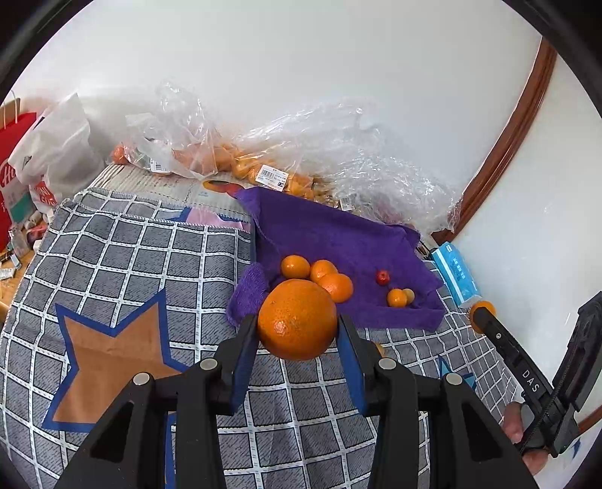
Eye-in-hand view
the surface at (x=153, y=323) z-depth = 7.1 in.
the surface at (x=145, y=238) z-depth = 9.4 in.
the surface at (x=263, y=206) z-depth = 13.6 in.
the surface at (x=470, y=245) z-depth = 24.5 in.
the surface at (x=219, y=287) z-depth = 9.2 in.
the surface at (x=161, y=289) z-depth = 8.2 in.
